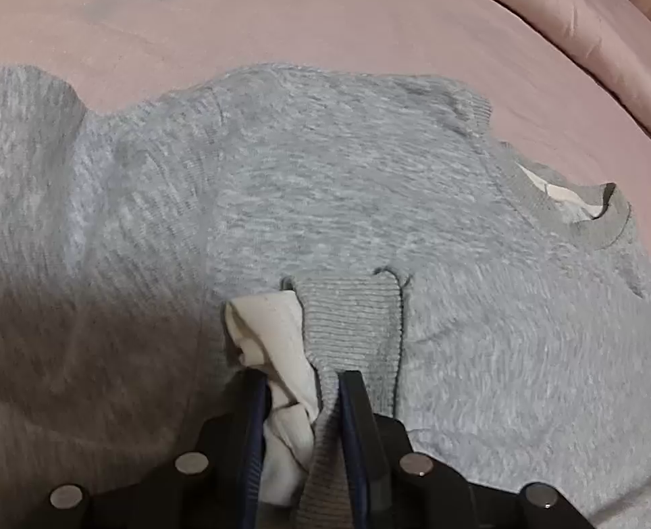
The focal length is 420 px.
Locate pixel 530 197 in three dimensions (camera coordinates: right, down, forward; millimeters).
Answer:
(107, -36, 197)

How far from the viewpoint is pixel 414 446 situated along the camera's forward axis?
119 millimetres

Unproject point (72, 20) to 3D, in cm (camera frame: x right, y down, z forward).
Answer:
(-11.7, -11.8, 14.5)

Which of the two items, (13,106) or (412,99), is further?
(412,99)

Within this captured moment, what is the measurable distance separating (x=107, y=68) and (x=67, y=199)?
0.072 metres

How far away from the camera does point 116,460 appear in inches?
3.39

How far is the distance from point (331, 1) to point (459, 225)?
171mm

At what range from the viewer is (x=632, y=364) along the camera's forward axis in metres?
0.184

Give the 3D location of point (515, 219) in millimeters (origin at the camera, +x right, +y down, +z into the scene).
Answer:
(92, -22, 186)

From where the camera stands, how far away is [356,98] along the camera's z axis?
177 mm

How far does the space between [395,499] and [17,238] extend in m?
0.111

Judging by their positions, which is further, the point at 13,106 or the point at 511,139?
the point at 511,139

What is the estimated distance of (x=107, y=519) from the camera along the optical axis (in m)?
0.058

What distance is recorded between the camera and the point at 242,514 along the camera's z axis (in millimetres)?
64

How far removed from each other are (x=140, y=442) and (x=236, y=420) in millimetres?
28

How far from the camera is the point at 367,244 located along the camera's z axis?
14.5 centimetres

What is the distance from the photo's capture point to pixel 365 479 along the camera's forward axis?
7.3cm

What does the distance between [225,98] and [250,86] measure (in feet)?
0.046

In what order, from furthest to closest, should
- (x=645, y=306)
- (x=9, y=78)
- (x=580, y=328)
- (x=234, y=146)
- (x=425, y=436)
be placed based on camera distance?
(x=645, y=306)
(x=580, y=328)
(x=234, y=146)
(x=425, y=436)
(x=9, y=78)

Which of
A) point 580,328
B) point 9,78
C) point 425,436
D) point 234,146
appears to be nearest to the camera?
point 9,78

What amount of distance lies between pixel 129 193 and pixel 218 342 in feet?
0.177

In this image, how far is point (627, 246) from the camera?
8.84 inches
